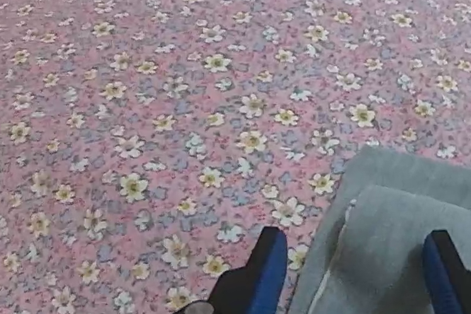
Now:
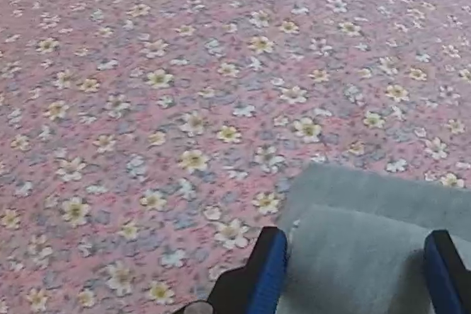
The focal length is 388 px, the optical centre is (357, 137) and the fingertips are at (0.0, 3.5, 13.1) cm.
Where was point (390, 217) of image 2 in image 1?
[440, 200]
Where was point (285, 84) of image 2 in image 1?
[340, 72]
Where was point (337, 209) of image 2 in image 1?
[391, 190]
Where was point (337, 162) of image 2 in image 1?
[390, 147]
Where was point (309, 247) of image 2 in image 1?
[364, 226]
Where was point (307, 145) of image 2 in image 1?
[362, 129]
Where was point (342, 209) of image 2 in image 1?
[397, 190]
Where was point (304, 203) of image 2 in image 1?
[358, 185]
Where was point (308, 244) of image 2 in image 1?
[364, 223]
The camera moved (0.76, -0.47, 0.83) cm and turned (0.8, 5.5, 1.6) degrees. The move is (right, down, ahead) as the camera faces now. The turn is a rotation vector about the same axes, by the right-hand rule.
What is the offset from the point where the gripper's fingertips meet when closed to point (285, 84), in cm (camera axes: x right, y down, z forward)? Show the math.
Match in image 1: (340, 72)
Lens distortion: too large to triangulate
Depth ≈ 19.6 cm
Right of the camera = (x - centre x) × depth / focal length = (285 - 357) × 19.6 / 388 = -3.6 cm
Down from the camera = (y - centre y) × depth / focal length = (84 - 137) × 19.6 / 388 = -2.7 cm
From the fingertips = (right, down, depth) - fingertips = (-3.6, -2.7, 19.6) - (0.0, 3.5, 13.1) = (-3.6, -6.2, 6.5) cm
Between the fingers? no
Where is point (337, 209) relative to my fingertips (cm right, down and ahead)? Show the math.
Match in image 1: (391, 190)
Lens distortion: too large to triangulate
Depth ≈ 15.2 cm
Right of the camera = (x - centre x) × depth / focal length = (337 - 357) × 15.2 / 388 = -0.8 cm
Down from the camera = (y - centre y) × depth / focal length = (209 - 137) × 15.2 / 388 = 2.8 cm
From the fingertips = (right, down, depth) - fingertips = (-0.8, 2.8, 15.2) - (0.0, 3.5, 13.1) = (-0.8, -0.7, 2.1) cm
Between the fingers? no
